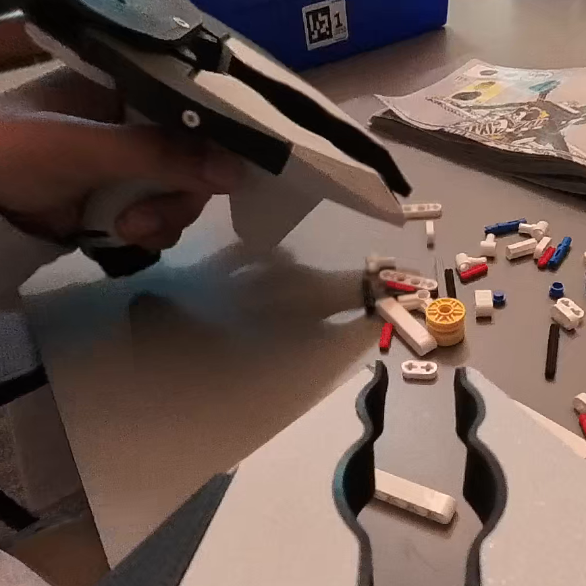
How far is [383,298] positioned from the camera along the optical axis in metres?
0.278

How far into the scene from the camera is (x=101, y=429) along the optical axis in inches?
9.67

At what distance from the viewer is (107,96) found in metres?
0.279

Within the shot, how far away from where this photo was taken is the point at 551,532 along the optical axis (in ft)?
0.230

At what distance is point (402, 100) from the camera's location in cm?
42.5

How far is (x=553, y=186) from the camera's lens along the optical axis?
1.055 ft

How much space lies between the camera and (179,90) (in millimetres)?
225

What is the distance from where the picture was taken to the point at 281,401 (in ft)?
0.777
